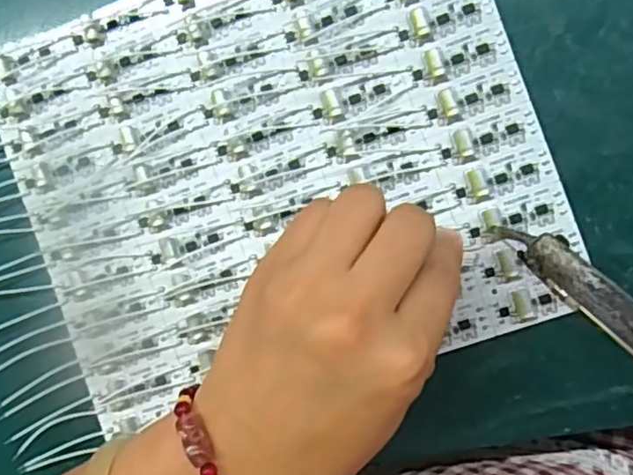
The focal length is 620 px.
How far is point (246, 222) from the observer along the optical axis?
0.28 metres

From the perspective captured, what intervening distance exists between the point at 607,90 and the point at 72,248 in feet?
0.81

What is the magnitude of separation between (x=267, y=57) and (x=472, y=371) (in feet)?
0.54

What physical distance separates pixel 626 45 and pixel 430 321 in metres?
0.15

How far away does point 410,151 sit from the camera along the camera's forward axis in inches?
10.68

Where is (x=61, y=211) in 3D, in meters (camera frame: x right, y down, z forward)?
(-0.121, -0.012, 0.292)

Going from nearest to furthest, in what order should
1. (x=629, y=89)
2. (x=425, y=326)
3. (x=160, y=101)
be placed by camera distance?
(x=425, y=326) → (x=629, y=89) → (x=160, y=101)

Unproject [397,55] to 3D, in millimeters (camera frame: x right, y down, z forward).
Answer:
(35, -80, 268)

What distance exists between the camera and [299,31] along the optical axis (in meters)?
0.27

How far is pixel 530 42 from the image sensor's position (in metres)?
0.26

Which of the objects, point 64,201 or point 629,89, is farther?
point 64,201

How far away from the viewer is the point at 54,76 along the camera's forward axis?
0.29m

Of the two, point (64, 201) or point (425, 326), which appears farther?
point (64, 201)

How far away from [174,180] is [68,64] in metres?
0.07

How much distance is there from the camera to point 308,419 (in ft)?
0.66

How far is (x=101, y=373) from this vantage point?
293mm

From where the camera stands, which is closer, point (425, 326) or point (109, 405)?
point (425, 326)

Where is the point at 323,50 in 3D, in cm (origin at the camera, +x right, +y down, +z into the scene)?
(0.3, -8.2, 27.0)

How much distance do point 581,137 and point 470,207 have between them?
0.177 feet

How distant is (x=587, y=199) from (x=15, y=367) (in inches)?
10.78

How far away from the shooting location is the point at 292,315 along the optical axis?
0.651ft

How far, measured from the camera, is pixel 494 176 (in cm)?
26.6

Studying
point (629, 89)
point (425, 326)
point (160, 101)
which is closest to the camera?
point (425, 326)
